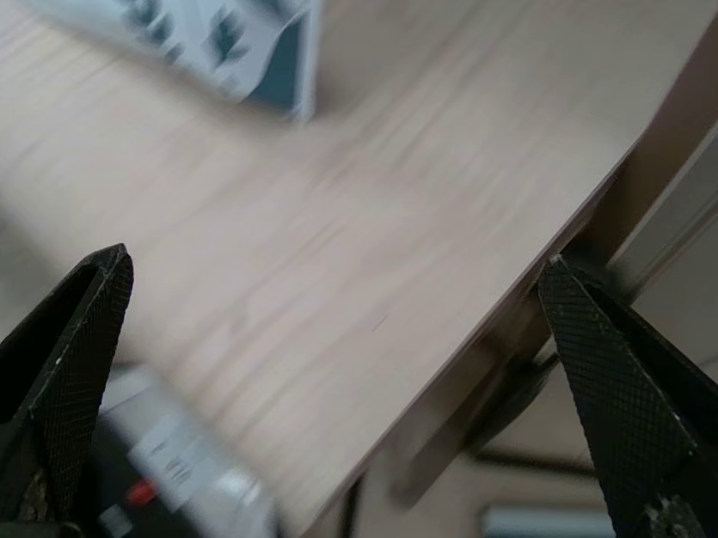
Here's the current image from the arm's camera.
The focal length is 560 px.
farther object (point (x=230, y=277) | point (x=120, y=88)) ... Point (x=120, y=88).
point (x=437, y=120) depth (from camera) ... 248 mm.
depth at point (x=440, y=223) ... 226 mm.
range point (x=120, y=88) to point (x=437, y=120) ... 155 mm.
distance from camera to point (x=492, y=527) ... 840 mm.
